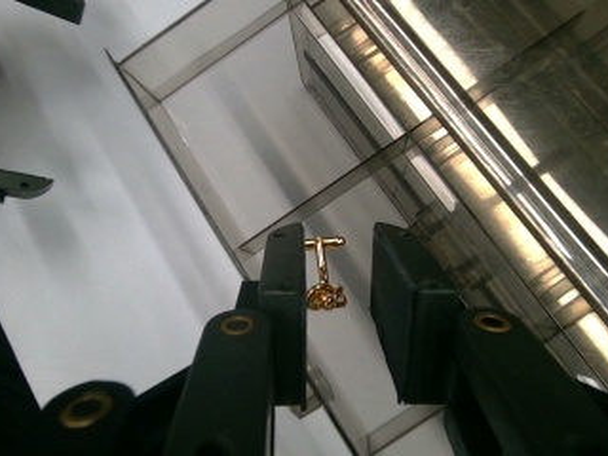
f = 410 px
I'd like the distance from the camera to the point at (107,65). 24.7 cm
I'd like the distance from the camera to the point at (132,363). 21.4 cm
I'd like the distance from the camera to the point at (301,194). 22.1 cm
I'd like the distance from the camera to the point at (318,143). 22.5 cm
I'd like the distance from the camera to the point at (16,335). 22.3 cm
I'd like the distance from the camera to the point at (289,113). 23.0 cm
